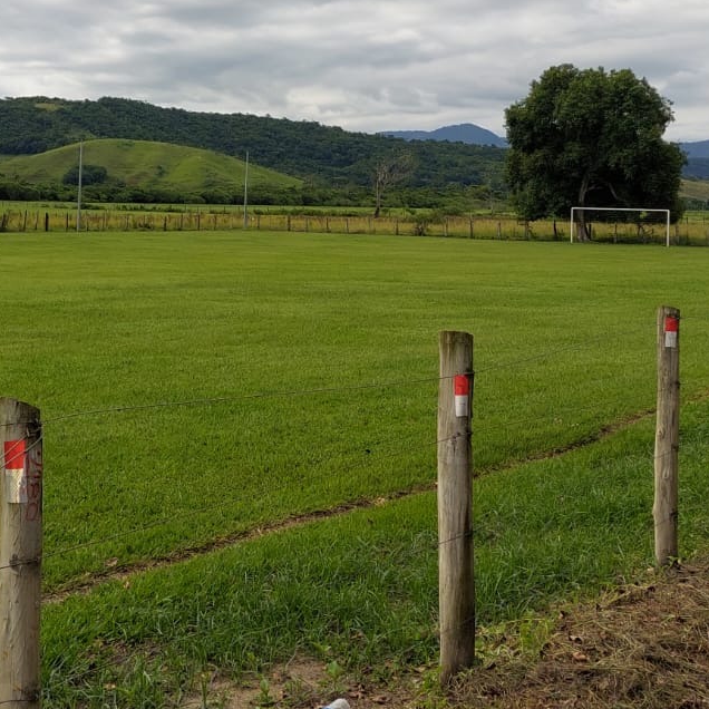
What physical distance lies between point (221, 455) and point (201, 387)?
3.51m

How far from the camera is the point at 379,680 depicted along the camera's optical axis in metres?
5.71

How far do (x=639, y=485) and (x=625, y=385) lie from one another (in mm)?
5680

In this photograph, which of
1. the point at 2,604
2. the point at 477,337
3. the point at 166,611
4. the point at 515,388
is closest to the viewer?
the point at 2,604

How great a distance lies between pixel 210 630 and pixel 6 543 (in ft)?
9.81

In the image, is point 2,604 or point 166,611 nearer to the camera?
point 2,604

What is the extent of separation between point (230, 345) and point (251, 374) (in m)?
2.91

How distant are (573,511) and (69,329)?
1255 centimetres

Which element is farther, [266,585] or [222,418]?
[222,418]

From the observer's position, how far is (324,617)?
20.9 ft

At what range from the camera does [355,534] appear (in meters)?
7.88

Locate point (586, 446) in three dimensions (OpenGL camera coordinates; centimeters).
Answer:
(242, -93, -1137)

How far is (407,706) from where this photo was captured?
540 cm

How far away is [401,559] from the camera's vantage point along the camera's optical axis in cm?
743

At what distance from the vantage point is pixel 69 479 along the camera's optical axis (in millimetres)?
9130

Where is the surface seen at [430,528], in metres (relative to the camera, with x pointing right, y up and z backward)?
(0.55, -1.31, -8.11)

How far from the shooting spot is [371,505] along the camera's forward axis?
8.97 metres

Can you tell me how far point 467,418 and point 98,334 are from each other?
1390 cm

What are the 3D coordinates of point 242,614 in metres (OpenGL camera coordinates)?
(-0.69, -1.55, -6.31)

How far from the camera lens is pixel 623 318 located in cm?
2400

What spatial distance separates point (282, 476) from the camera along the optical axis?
9.69 m

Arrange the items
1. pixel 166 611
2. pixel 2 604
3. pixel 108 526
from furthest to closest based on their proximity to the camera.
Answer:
pixel 108 526 > pixel 166 611 > pixel 2 604

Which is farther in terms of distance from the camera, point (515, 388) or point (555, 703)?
point (515, 388)
